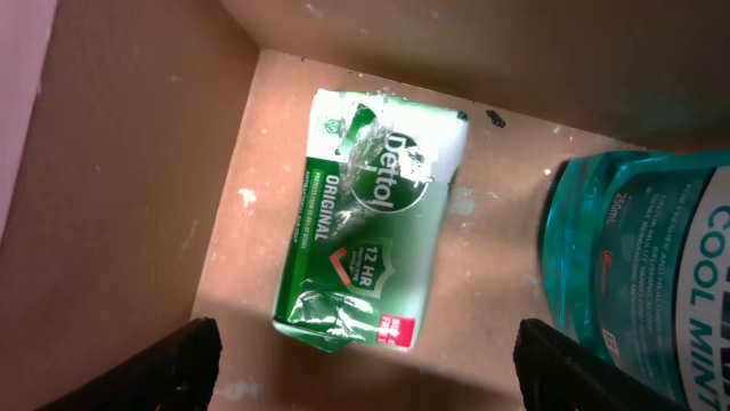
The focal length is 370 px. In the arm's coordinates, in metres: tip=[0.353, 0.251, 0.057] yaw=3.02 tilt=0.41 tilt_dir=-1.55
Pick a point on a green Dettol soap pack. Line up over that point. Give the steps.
Green Dettol soap pack: pixel (371, 250)
Going straight down, the gripper lands at: (369, 288)
Offset right in the image ≈ 0.000 m
Offset up in the image ≈ 0.015 m
Image right, in the arm's axes = (cos(yaw), sin(yaw)) = (cos(3.02), sin(3.02)) = (-0.993, 0.121)
Image up, in the arm's axes = (-sin(yaw), cos(yaw)) = (-0.121, -0.993)
Move = offset right × image right + offset up × image up = 0.000 × (-0.993, 0.121) + 0.015 × (-0.121, -0.993) = (-0.002, -0.015) m
Target = tip + move = (0.353, 0.251) + (-0.002, -0.015) = (0.351, 0.236) m
Length of the move = √((-0.002)² + (-0.015)²) = 0.015 m
Already lined up (within 0.02 m)? 0.015 < 0.02, so yes
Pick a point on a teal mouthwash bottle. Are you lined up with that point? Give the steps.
Teal mouthwash bottle: pixel (651, 274)
Going straight down, the gripper lands at: (369, 288)
Offset right in the image ≈ 0.070 m
Offset up in the image ≈ 0.019 m
Image right, in the arm's axes = (cos(yaw), sin(yaw)) = (cos(3.02), sin(3.02)) = (-0.993, 0.121)
Image up, in the arm's axes = (-sin(yaw), cos(yaw)) = (-0.121, -0.993)
Move = offset right × image right + offset up × image up = 0.070 × (-0.993, 0.121) + 0.019 × (-0.121, -0.993) = (-0.072, -0.010) m
Target = tip + move = (0.353, 0.251) + (-0.072, -0.010) = (0.281, 0.241) m
Length of the move = √((-0.072)² + (-0.010)²) = 0.073 m
Lined up (within 0.02 m)? 0.073 ≥ 0.02, so no
